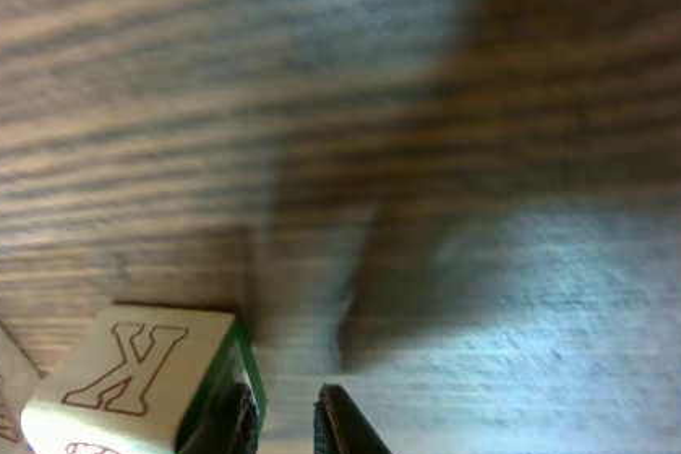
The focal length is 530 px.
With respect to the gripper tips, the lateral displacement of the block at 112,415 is 0.027 m to the left.
